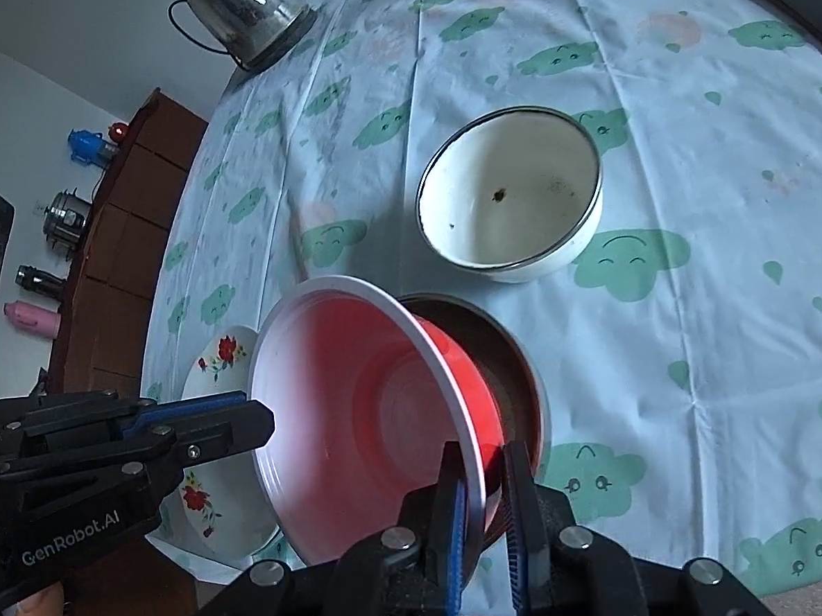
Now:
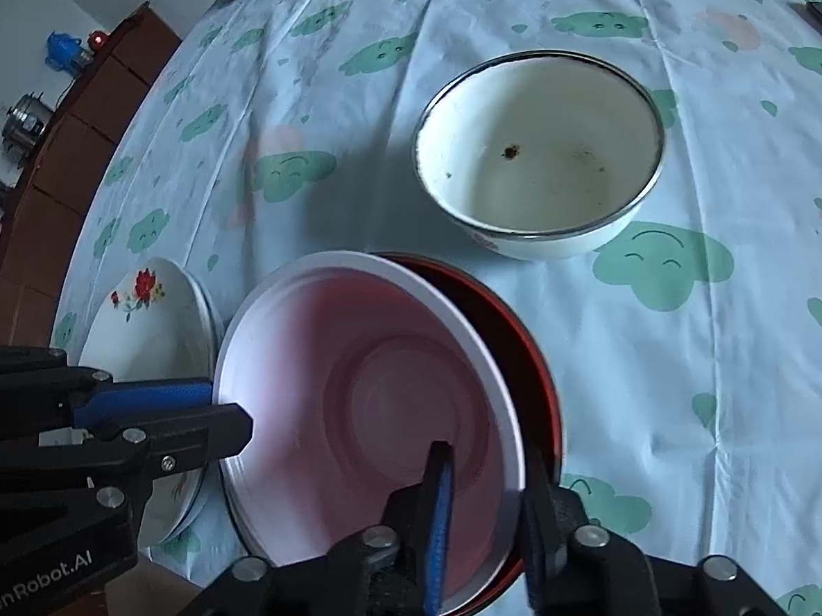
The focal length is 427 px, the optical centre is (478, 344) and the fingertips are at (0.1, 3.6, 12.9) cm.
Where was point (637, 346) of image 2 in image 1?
[616, 333]
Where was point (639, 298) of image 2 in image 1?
[612, 294]
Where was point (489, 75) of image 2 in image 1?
[465, 140]
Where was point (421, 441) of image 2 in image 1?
[438, 443]
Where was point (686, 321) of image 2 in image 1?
[654, 306]
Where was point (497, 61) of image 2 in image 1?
[467, 128]
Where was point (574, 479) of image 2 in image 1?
[580, 446]
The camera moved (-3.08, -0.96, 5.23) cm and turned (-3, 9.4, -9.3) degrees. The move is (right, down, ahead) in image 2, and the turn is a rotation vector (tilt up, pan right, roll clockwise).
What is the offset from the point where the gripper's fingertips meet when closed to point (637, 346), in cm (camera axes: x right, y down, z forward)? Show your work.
Same point in image 1: (616, 333)
Lens distortion: small
Corrected for the turn = (616, 333) rotated by (3, -9.4, 9.3) degrees = (544, 328)
Disparity in x = 544 - 637 = -93 px
Pixels from centre = 544 - 478 = 66 px
Depth = (focal length · move right - pixels from centre · move ahead) / disparity = (427 · (-3.08) - 66 · 5.23) / (-93) = (-1315.16 - 345.18) / (-93) = -1660.34 / (-93) = 17.9 cm
Right of the camera ≈ 7.0 cm
Down from the camera ≈ 0.1 cm
From the fingertips = (right, down, depth) - fingertips = (7.0, 0.1, 17.9) - (0.1, 3.6, 12.9) = (6.9, -3.5, 5.0) cm
Between the fingers? no
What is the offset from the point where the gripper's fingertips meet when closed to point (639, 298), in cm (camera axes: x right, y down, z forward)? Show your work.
Same point in image 1: (612, 294)
Lens distortion: small
Corrected for the turn = (612, 294) rotated by (3, -9.4, 9.3) degrees = (547, 290)
Disparity in x = 547 - 639 = -92 px
Pixels from centre = 547 - 478 = 69 px
Depth = (focal length · move right - pixels from centre · move ahead) / disparity = (427 · (-3.08) - 69 · 5.23) / (-92) = (-1315.16 - 360.87) / (-92) = -1676.03 / (-92) = 18.2 cm
Right of the camera ≈ 7.3 cm
Down from the camera ≈ -2.1 cm
From the fingertips = (right, down, depth) - fingertips = (7.3, -2.1, 18.2) - (0.1, 3.6, 12.9) = (7.2, -5.7, 5.3) cm
Between the fingers? no
